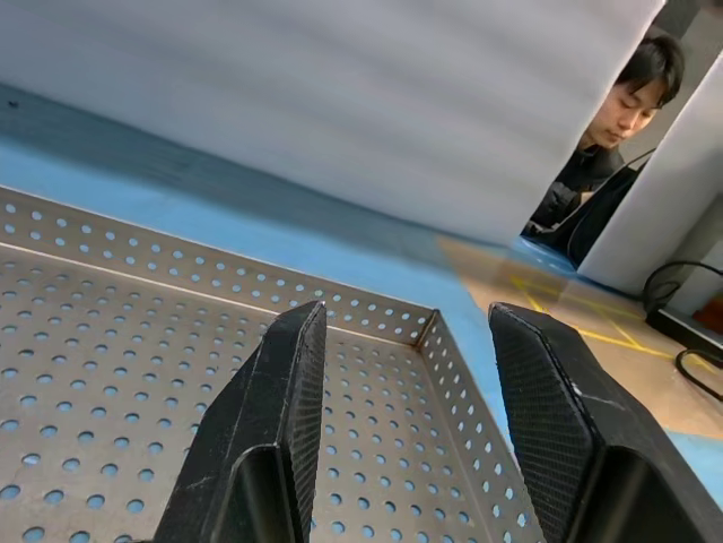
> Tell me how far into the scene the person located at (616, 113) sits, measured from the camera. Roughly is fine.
43 inches.
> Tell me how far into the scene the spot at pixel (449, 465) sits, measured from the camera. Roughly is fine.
11 inches.
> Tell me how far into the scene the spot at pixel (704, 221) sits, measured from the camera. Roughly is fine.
32 inches.
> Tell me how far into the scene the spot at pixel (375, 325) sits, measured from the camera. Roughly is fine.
15 inches.
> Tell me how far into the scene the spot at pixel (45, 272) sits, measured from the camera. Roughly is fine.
11 inches.
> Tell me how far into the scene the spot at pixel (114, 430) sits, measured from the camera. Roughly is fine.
8 inches.
